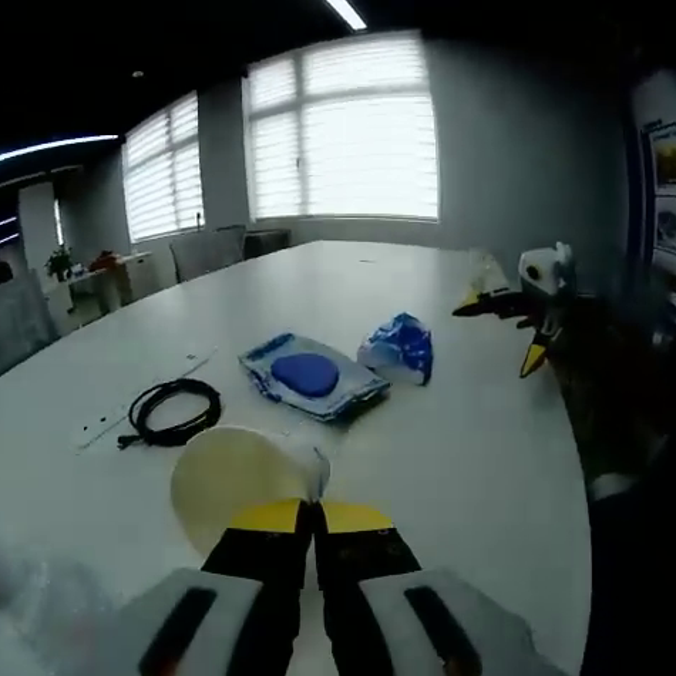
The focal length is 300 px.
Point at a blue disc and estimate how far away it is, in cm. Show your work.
Location: (312, 375)
Opposite edges: (273, 375), (338, 375)
Apparent size = 338 - 273 = 65 px
Actual size: about 8.9 cm
Distance from the camera = focal length * actual size / apparent size = 300 * 8.9 / 65 = 41.1 cm
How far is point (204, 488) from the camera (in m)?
0.115
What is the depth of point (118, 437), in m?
0.310
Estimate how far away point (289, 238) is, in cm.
258.4
